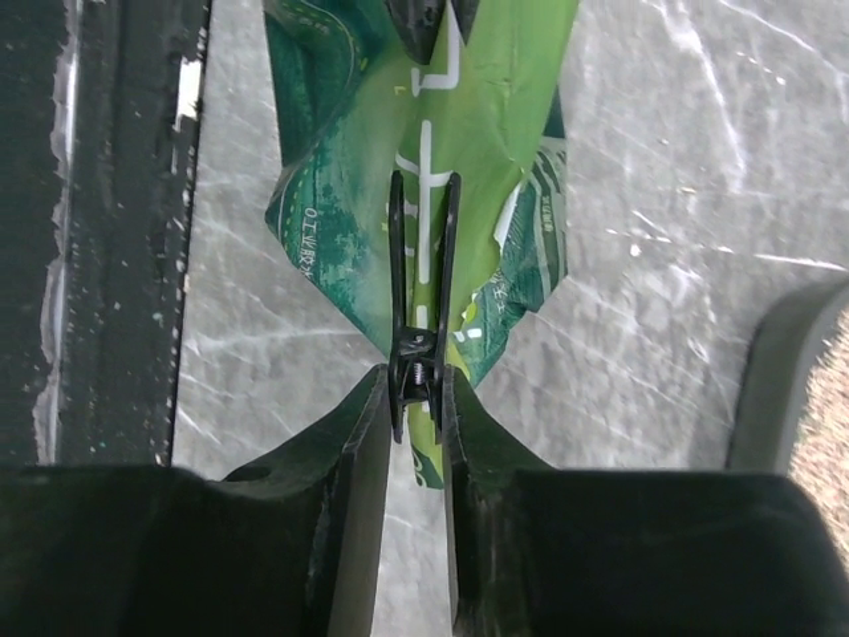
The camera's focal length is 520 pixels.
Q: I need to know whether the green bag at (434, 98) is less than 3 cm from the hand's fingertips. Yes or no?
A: No.
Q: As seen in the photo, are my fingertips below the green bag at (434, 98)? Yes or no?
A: Yes.
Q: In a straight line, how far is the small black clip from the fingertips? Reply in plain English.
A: Distance is 0.8 cm.
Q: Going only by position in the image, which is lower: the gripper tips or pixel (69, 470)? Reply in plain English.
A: Pixel (69, 470) is lower in the image.
